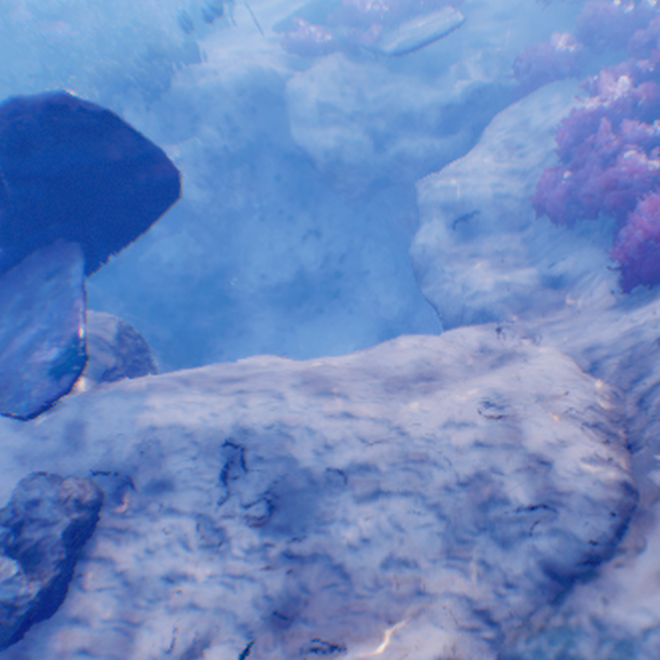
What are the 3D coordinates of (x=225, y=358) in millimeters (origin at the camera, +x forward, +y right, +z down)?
(17317, -2507, 807)

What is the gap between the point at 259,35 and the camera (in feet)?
63.8

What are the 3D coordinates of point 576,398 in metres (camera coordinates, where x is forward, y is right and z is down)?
(6.12, 2.51, 0.69)

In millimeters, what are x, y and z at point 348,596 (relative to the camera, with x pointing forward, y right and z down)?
(5416, 173, 2316)

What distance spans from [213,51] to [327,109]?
19.4ft

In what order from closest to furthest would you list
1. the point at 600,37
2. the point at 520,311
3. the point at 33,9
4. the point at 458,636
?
the point at 458,636
the point at 520,311
the point at 600,37
the point at 33,9

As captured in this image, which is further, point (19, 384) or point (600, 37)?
point (600, 37)

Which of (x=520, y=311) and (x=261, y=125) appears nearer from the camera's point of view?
(x=520, y=311)

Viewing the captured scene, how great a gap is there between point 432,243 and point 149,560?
23.6 ft

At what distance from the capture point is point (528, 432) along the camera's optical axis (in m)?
5.69

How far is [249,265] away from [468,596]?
1257cm

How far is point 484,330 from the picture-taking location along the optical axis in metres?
8.39

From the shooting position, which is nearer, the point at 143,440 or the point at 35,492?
the point at 35,492

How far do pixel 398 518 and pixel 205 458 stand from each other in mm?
2275

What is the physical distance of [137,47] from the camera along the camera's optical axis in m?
18.8

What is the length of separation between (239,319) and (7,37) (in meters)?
9.15

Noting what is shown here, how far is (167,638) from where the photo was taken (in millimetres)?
5948

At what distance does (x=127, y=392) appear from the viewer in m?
8.05

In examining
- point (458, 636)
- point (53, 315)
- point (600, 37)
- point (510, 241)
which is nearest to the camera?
point (458, 636)

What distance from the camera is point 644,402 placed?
6058 mm

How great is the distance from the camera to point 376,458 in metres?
6.12

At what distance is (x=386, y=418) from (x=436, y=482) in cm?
100

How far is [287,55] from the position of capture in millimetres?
17097
